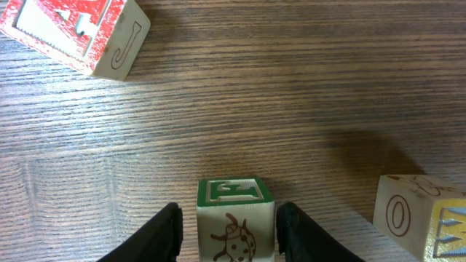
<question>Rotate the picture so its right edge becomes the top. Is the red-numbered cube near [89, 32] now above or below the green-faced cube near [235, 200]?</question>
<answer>Below.</answer>
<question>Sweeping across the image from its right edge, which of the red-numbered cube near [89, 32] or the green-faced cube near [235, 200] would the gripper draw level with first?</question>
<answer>The green-faced cube.</answer>
